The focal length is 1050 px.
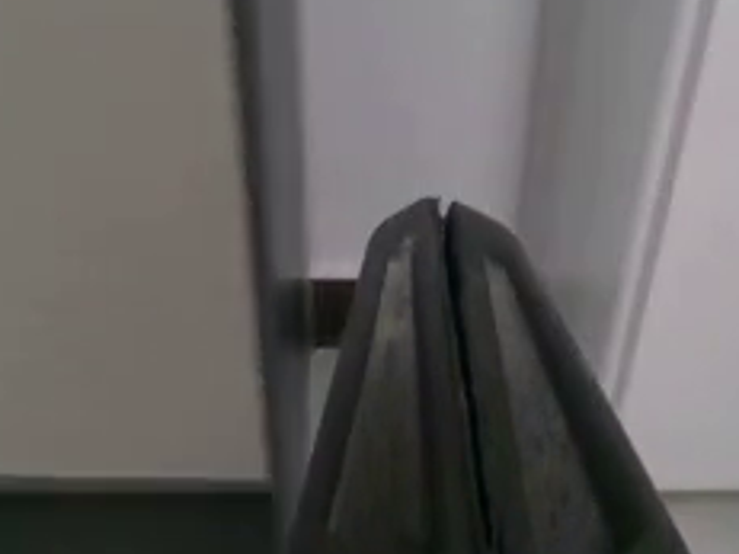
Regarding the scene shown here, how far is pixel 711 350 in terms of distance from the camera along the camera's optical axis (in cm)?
51.2

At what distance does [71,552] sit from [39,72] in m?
0.377

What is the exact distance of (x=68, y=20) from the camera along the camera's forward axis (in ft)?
1.308

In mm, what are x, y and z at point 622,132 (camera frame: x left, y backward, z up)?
(-115, -480, 66)

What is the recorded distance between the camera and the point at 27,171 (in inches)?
17.44

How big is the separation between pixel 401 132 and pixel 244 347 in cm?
26.4

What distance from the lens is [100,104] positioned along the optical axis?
0.422 metres

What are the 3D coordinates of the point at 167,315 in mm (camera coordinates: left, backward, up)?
(95, -495, -18)

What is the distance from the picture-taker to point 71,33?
403 millimetres

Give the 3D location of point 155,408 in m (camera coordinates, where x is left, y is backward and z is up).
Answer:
(0.110, -0.536, -0.067)

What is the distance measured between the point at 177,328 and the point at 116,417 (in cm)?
7.4

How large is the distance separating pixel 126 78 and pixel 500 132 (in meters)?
0.360

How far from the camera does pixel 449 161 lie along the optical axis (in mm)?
737

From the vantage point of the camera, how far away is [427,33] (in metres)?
0.676

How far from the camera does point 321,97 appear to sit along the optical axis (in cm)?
70.7

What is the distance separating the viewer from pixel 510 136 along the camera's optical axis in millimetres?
724
